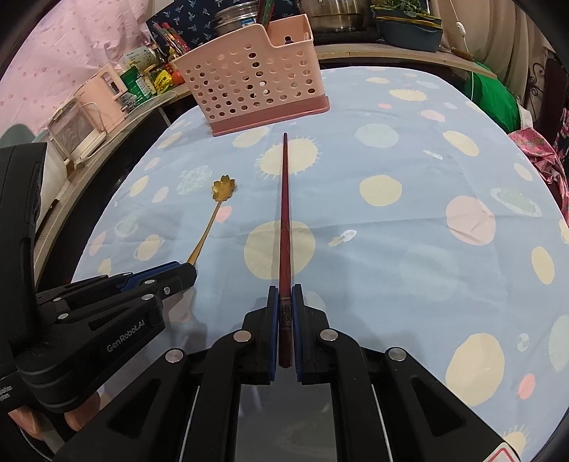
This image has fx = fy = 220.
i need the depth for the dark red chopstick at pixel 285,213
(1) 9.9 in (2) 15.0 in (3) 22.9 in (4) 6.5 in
(4)

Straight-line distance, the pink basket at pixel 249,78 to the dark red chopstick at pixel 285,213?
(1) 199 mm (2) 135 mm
(1)

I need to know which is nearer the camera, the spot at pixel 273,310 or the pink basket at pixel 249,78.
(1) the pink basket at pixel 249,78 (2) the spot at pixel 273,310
(2)

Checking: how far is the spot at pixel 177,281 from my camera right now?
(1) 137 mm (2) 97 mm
(1)

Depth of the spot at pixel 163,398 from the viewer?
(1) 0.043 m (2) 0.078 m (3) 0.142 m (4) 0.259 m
(1)

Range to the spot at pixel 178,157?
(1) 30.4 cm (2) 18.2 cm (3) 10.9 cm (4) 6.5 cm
(1)

